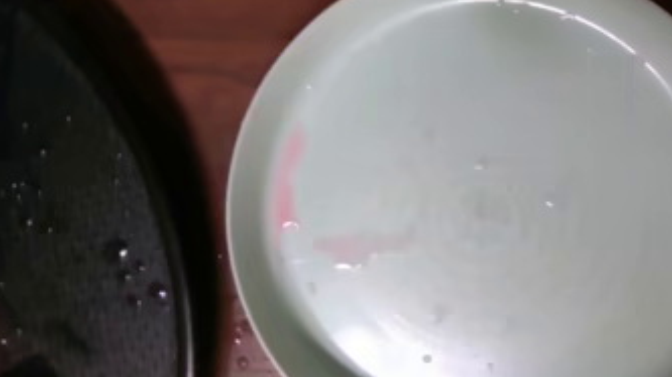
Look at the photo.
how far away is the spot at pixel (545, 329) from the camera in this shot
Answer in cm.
about 24.2 cm
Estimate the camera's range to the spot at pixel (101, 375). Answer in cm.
about 29.7 cm
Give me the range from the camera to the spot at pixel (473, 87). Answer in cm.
about 23.7 cm
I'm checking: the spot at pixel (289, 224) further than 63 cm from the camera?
no
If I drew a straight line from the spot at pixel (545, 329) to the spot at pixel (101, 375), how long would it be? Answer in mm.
about 191 mm
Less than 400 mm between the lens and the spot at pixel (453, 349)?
yes
